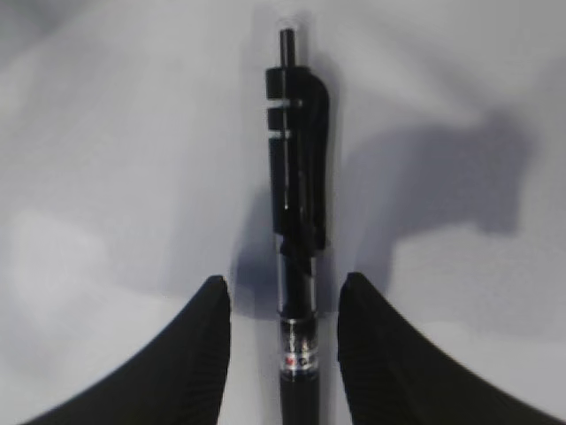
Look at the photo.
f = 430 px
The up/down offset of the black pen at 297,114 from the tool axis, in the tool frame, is 0.047 m up.
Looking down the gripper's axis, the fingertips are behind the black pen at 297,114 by 0.006 m.
